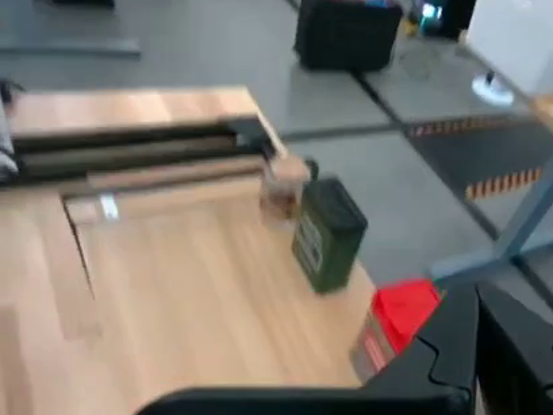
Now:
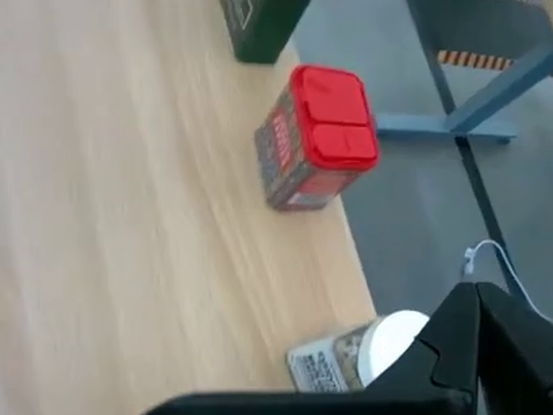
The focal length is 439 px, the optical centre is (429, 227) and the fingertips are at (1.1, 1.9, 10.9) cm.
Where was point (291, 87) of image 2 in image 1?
[372, 310]
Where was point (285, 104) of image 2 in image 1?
[372, 327]
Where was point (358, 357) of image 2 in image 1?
out of view
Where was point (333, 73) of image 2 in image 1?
[403, 289]
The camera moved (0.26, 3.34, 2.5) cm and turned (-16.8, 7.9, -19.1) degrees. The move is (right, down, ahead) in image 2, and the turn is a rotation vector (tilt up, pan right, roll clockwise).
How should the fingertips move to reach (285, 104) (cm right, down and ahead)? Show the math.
Match in image 1: (372, 327)
Lens distortion: small
Without the rotation = (372, 327) rotated by (16.8, -7.9, 19.1) degrees = (302, 165)
Disparity in y = 165 - 104 = 61 px
Pixels from centre = 165 - 227 = -62 px
Depth = (focal length * move down - pixels from centre * move ahead) / disparity = (439 * 3.34 - (-62) * 2.5) / 61 = (1466.26 - (-155)) / 61 = 1621.26 / 61 = 26.6 cm
Right of the camera = (x - centre x) * depth / focal length = (285 - 429) * 26.6 / 439 = -8.7 cm
Down from the camera = (y - centre y) * depth / focal length = (104 - 227) * 26.6 / 439 = -7.5 cm
From the fingertips = (right, down, depth) - fingertips = (-8.7, -7.5, 26.6) - (1.1, 1.9, 10.9) = (-9.8, -9.4, 15.7) cm
Would closing now pinch that exact spot? no
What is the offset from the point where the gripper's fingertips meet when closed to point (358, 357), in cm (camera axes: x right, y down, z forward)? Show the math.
Match in image 1: out of view, so can't triangulate
Estimated depth: about 21.2 cm
Right of the camera = (x - centre x) * depth / focal length = (358 - 429) * 21.2 / 439 = -3.4 cm
Down from the camera = (y - centre y) * depth / focal length = (357 - 227) * 21.2 / 439 = 6.3 cm
From the fingertips = (right, down, depth) - fingertips = (-3.4, 6.3, 21.2) - (1.1, 1.9, 10.9) = (-4.5, 4.4, 10.3) cm
Would closing now pinch that exact spot? no
